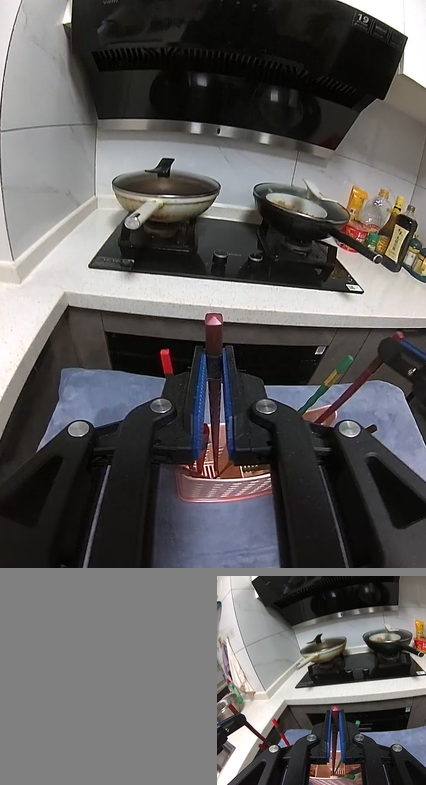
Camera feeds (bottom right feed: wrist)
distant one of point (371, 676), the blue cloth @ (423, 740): Point (371, 676).
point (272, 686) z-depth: 75.6 cm.
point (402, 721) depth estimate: 54.0 cm.
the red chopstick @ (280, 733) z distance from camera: 24.9 cm.
